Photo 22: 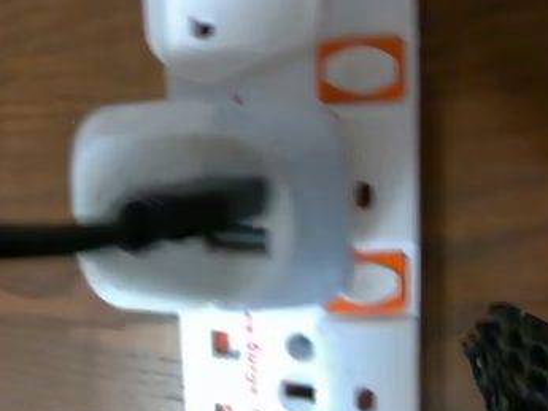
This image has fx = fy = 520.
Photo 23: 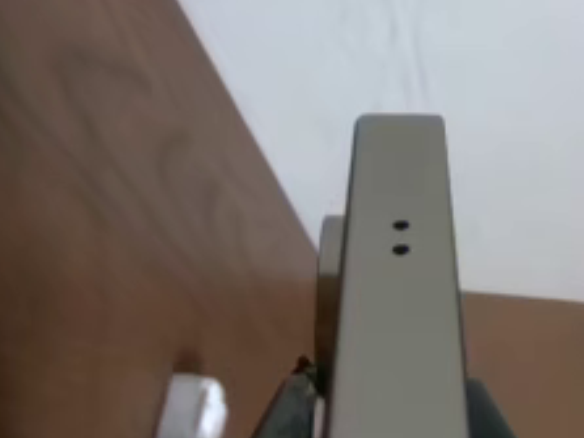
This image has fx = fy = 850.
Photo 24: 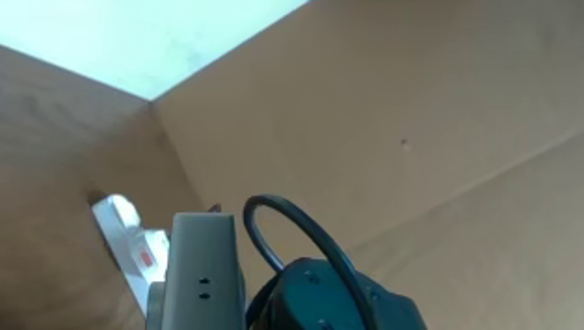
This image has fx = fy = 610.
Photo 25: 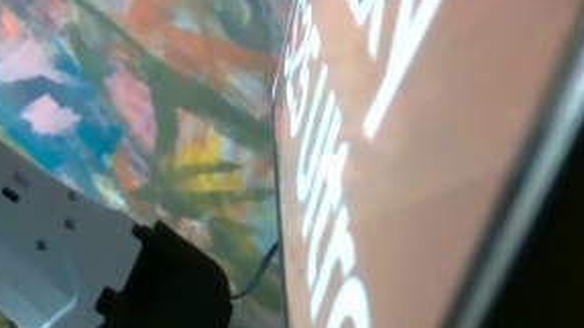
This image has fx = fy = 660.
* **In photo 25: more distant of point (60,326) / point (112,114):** Point (112,114).
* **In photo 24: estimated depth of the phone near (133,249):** 67.0 cm.
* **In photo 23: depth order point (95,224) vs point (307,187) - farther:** Point (307,187).
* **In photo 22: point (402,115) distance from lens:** 13.3 cm.
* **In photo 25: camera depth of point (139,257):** 32.7 cm.
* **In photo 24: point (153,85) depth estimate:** 109.1 cm.
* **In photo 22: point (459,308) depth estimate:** 15.8 cm.
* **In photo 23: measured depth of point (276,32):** 60.0 cm.
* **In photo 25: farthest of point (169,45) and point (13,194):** Point (169,45).
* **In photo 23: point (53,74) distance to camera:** 45.0 cm.
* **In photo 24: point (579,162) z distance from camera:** 99.9 cm.
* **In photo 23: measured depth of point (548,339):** 101.8 cm.
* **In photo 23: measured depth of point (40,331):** 47.2 cm.
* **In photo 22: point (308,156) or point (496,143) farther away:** Point (496,143).
